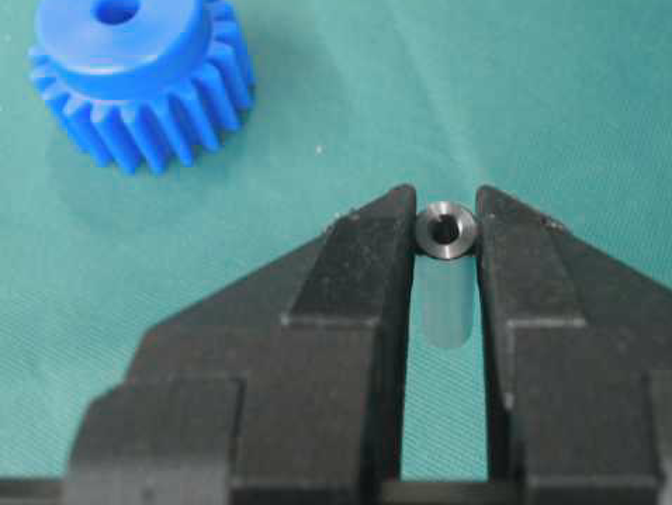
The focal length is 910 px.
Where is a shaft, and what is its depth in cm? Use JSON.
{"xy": [447, 228], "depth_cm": 14.6}
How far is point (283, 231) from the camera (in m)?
0.283
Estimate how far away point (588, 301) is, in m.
0.100
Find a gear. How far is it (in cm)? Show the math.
Position in the image: (142, 62)
Edge pixels: (58, 120), (224, 0)
Size in the image = √((224 − 58)² + (120 − 0)²) = 205 px
Actual size ≈ 6.3 cm
Depth = focal length × actual size ÷ size in the image = 910 × 6.3 ÷ 205 = 28.0 cm
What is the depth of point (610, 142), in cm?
29.6
